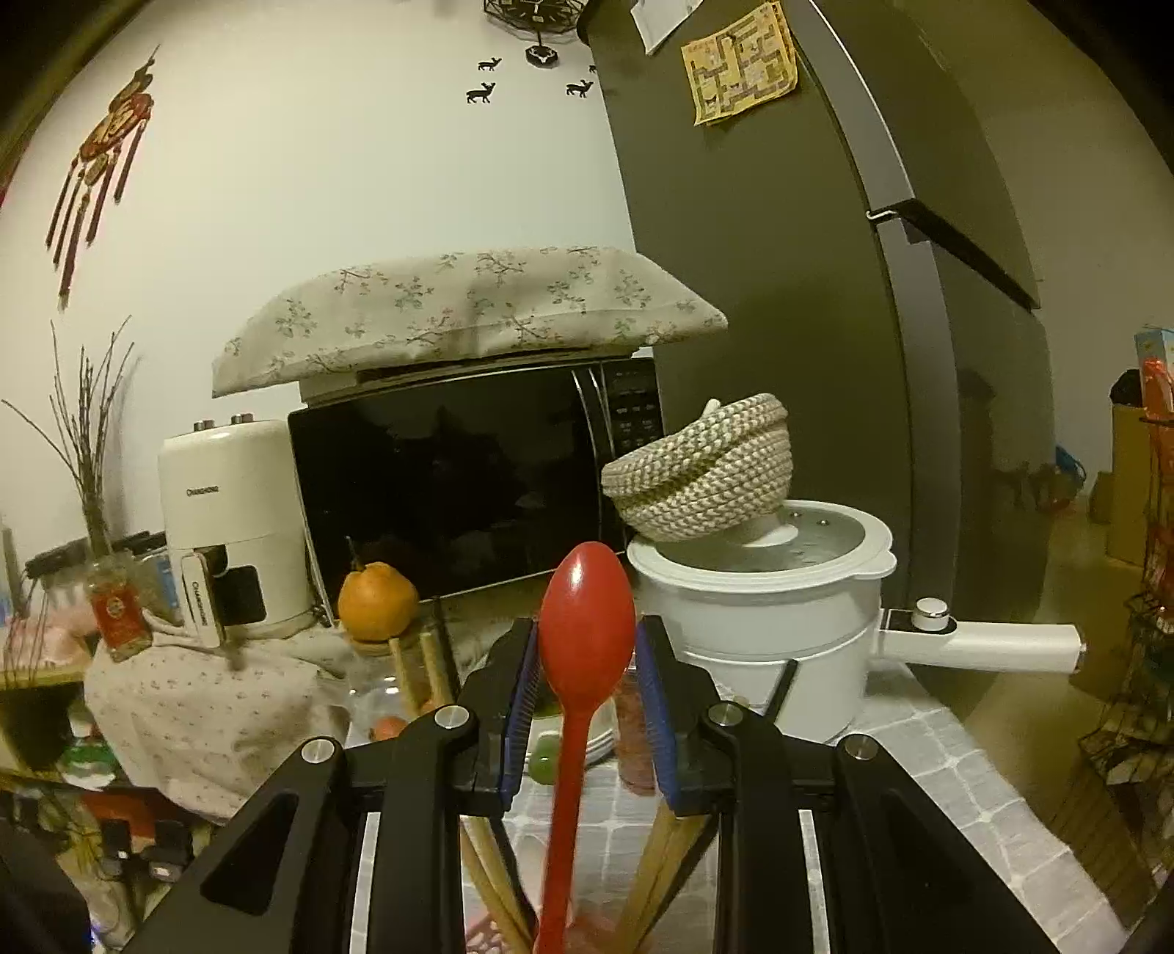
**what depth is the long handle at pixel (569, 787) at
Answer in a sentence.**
I'd estimate 10 cm.

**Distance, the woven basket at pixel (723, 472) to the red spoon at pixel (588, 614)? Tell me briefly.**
Straight line: 23 cm.

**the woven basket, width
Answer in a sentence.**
I'd estimate 8 cm.

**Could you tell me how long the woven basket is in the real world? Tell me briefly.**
Around 15 cm long.

